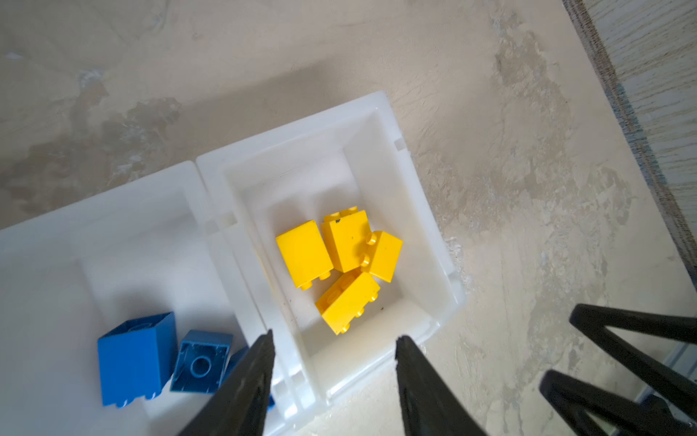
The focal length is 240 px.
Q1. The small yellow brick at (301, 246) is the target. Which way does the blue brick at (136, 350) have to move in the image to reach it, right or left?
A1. right

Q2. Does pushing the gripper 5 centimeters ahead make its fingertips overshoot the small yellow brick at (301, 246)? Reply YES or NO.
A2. NO.

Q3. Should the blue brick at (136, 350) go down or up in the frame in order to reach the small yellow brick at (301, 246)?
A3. up

